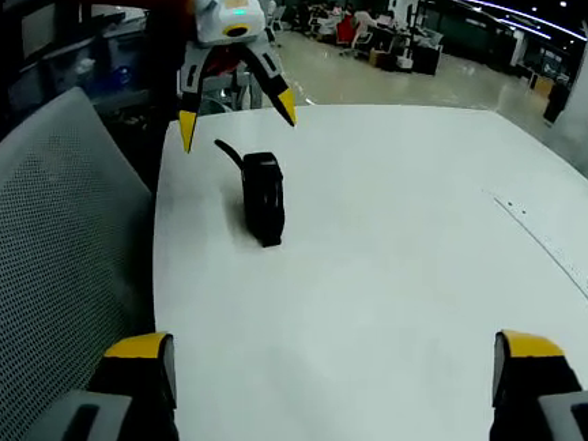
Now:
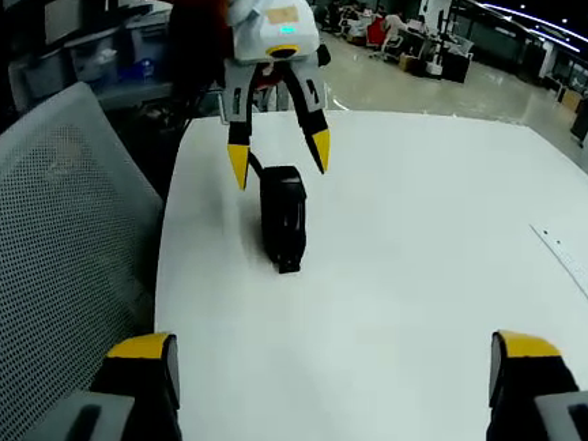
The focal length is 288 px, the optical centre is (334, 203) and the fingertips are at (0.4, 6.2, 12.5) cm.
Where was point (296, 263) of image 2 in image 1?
[277, 237]
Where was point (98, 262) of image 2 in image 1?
[96, 255]
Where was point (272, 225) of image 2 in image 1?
[254, 204]
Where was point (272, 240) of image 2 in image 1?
[254, 218]
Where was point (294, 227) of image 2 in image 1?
[273, 205]
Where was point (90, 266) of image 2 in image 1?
[89, 258]
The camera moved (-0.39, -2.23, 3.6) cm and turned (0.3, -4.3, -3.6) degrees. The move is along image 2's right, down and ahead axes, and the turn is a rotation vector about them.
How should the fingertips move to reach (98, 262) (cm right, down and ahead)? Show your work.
Same point in image 1: (96, 255)
Lens distortion: noticeable, but triangulation still works here
Corrected for the turn = (96, 255) rotated by (-0.3, 4.3, 3.6) degrees = (128, 240)
Shift in x = 128 − 98 = 30 px
Pixels from centre = 128 − 334 = -206 px
Depth = (focal length × move right − pixels from centre × move ahead) / shift = (288 × (-0.39) − (-206) × 3.6) / 30 = (-112.32 − (-741.6)) / 30 = 629.28 / 30 = 21.0 cm
Right of the camera ≈ -23.4 cm
Down from the camera ≈ 5.8 cm
From the fingertips = (right, down, depth) − fingertips = (-23.4, 5.8, 21.0) − (0.4, 6.2, 12.5) = (-23.8, -0.4, 8.5) cm
Is that point where the fingertips would close? no
